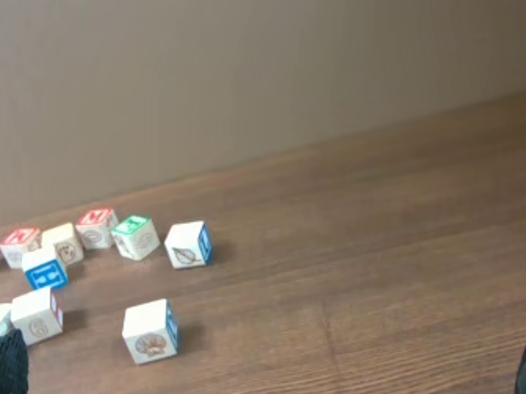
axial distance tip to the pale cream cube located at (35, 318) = 24 centimetres.
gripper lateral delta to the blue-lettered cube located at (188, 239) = 8 centimetres to the left.
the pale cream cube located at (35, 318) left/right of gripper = Left.
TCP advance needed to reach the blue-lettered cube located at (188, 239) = 31 centimetres.
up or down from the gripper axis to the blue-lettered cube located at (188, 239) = Down.
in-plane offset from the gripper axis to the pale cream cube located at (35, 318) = 19 centimetres to the left, 19 centimetres down.
